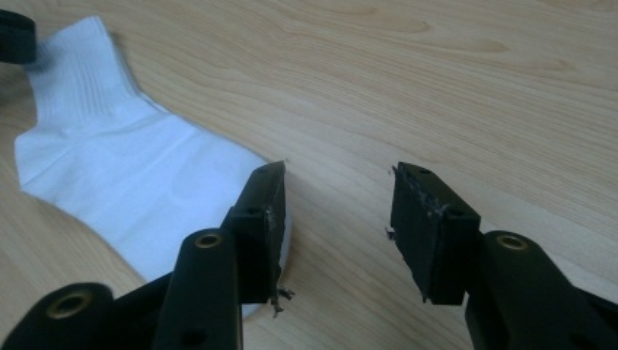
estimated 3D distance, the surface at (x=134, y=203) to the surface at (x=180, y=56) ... 12.5 cm
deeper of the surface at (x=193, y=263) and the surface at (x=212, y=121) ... the surface at (x=212, y=121)
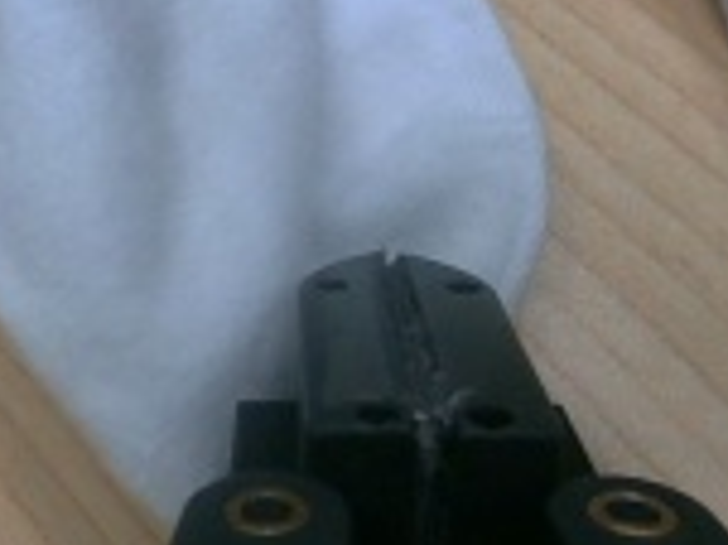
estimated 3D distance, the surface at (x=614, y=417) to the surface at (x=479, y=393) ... 4.2 cm
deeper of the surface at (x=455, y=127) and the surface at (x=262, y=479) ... the surface at (x=455, y=127)
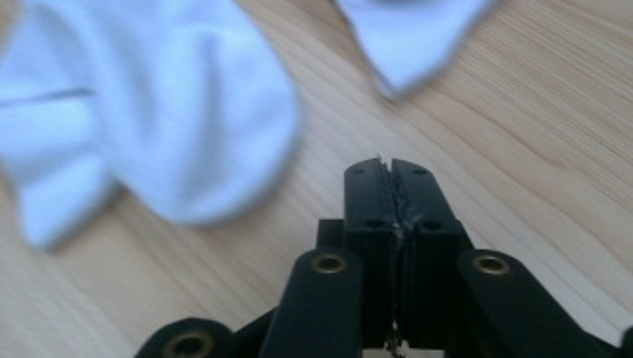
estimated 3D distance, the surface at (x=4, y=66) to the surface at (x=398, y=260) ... 16.2 cm
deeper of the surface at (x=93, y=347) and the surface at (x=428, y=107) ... the surface at (x=428, y=107)
